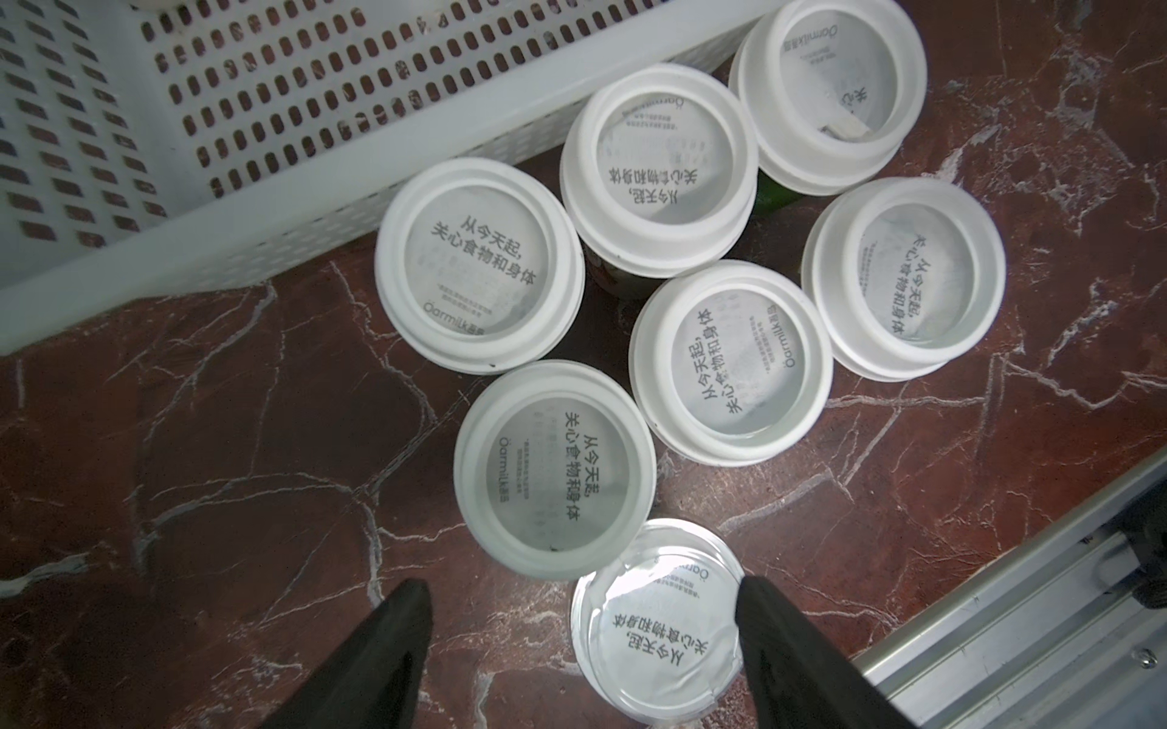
Range to the lid at (x=553, y=451)? Answer: Around 147 mm.
I'd like the distance from the camera to the yogurt jar at (x=480, y=256). Answer: Approximately 148 mm.
How much distance lies between the yogurt jar at (x=480, y=256) and the white basket at (x=395, y=84), point to point? Answer: About 129 mm, straight-line.
